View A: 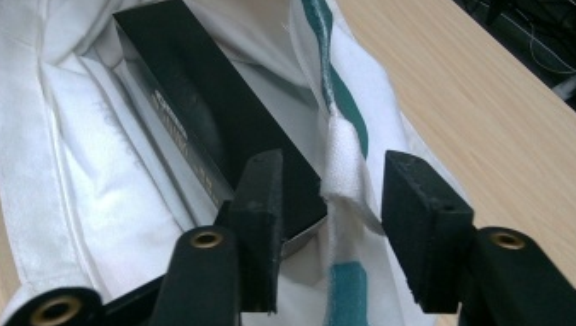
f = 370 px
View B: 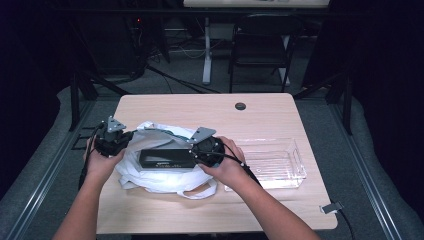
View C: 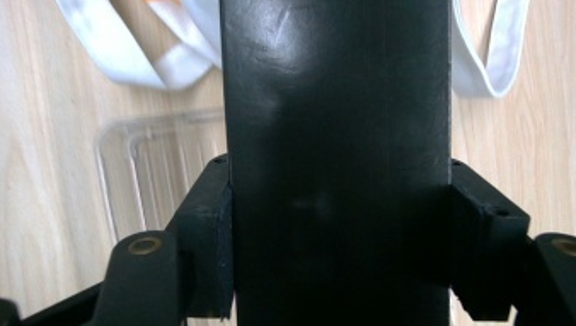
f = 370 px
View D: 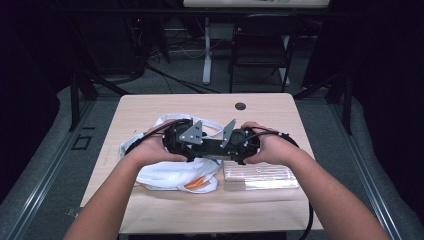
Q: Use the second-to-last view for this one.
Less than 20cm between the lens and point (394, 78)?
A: yes
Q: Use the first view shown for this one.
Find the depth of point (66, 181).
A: roughly 20.5cm
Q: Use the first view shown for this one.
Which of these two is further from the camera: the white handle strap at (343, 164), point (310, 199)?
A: point (310, 199)
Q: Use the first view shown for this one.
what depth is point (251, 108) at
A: roughly 22.3cm
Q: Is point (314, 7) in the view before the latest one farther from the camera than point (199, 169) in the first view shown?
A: no
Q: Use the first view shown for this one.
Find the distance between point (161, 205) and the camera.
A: roughly 22.1cm
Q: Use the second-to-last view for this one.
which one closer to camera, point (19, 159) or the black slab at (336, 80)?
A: the black slab at (336, 80)
